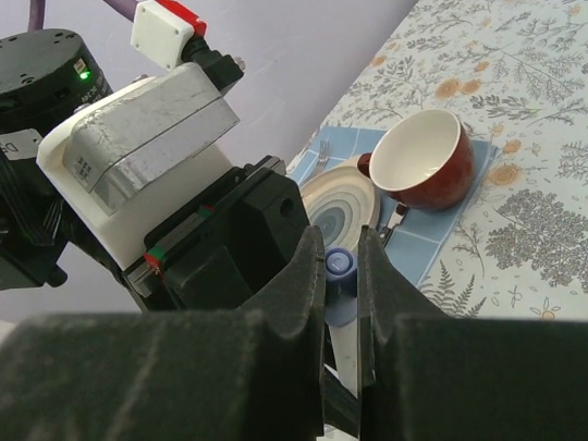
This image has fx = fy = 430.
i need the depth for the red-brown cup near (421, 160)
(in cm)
approximately 50.4 cm
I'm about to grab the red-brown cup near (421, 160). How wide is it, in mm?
approximately 100 mm
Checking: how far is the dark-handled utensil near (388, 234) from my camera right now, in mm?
approximately 515 mm
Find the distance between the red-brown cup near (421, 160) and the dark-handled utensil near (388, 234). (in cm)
approximately 9.7 cm
